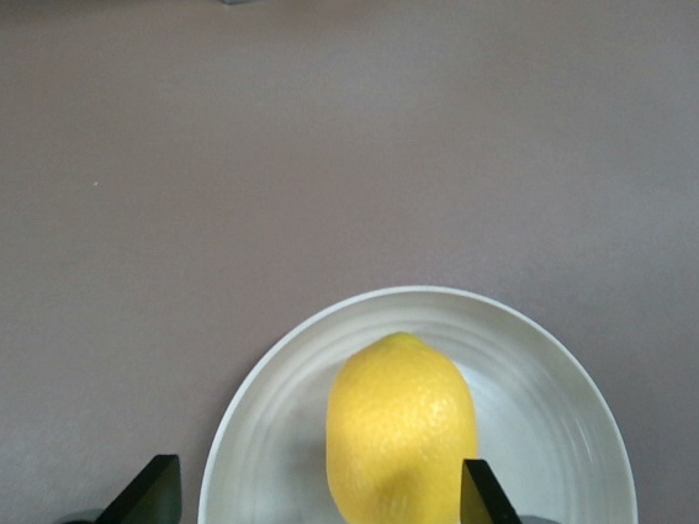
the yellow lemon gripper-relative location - 3cm right / 1cm up / 1cm forward.
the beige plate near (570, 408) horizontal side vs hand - Right.
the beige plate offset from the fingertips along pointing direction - 7cm.
